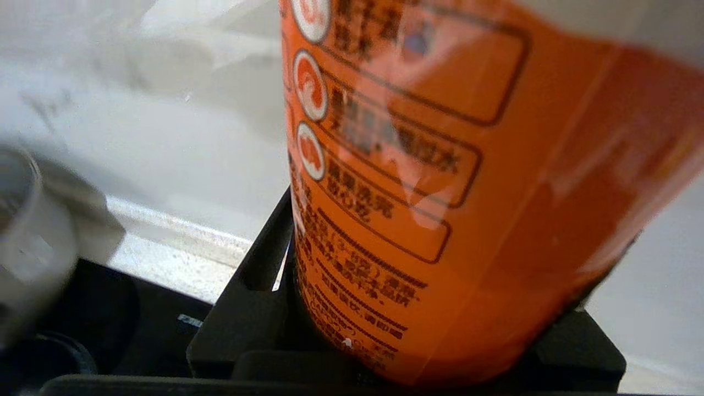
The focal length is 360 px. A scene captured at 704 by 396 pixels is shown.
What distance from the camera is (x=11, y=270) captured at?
32.0 cm

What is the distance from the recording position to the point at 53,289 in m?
0.372

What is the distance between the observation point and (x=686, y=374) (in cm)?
34.1

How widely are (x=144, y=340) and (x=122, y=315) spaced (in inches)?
1.71

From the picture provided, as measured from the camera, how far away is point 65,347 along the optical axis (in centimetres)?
36.0

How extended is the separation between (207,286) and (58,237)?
0.517 feet

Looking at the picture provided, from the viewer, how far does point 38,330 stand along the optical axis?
1.209 feet

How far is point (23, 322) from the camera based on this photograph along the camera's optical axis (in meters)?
0.348

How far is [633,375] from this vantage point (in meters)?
0.345

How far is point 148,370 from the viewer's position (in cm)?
34.8

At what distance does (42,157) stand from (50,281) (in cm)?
14.1

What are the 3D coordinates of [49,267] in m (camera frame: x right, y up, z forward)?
(-0.310, -0.065, 0.358)

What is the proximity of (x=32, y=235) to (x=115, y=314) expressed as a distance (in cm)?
11.2

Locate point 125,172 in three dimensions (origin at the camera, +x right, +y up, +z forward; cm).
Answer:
(-24.6, 3.2, 38.1)
